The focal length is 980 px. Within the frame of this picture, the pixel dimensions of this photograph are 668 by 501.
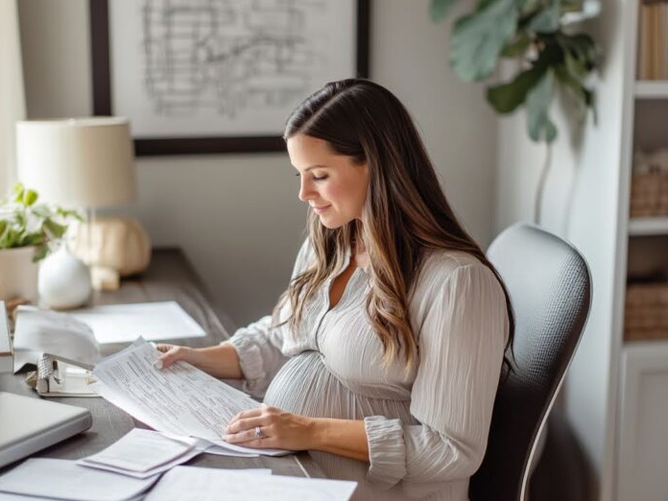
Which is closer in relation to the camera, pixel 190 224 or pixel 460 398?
pixel 460 398

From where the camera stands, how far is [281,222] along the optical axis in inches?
121

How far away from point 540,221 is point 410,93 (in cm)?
58

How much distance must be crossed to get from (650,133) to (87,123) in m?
1.56

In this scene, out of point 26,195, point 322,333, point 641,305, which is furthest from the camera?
point 641,305

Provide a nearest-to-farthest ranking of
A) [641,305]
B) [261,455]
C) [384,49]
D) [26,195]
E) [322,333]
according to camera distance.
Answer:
[261,455], [322,333], [26,195], [641,305], [384,49]

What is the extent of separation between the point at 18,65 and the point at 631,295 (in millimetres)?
1732

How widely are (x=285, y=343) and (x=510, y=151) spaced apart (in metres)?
1.64

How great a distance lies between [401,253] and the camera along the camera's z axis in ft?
5.02

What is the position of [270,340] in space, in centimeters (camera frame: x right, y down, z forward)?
(-12, 16, 180)

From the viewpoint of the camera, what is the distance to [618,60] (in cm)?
246

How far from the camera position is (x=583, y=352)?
271 cm

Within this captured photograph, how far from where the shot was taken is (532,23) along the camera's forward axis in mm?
2598

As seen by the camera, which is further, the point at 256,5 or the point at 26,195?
the point at 256,5

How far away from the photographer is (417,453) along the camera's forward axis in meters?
1.42

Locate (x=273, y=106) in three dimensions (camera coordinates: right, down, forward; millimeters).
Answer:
(-186, -440, 2992)

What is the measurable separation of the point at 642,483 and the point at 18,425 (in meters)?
1.86

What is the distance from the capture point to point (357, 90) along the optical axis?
4.98ft

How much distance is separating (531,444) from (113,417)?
0.64 meters

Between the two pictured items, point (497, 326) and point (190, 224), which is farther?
point (190, 224)

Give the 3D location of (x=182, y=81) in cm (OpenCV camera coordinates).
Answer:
(-45, -50, 290)

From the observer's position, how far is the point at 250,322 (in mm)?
3119

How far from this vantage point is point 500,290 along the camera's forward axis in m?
1.47
